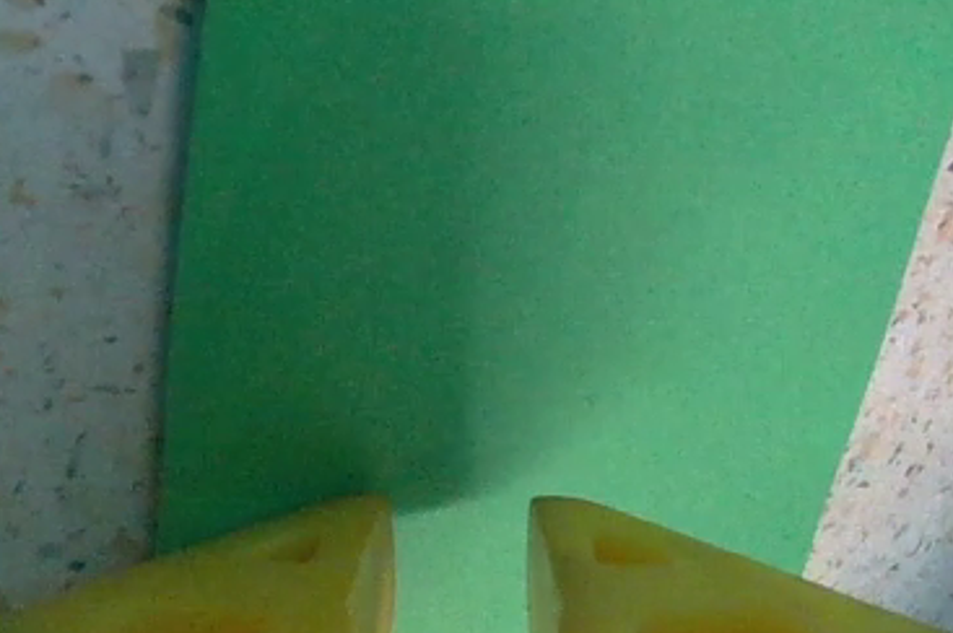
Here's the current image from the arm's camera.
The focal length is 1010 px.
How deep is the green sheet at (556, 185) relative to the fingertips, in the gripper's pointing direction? Around 0.4 inches to go.
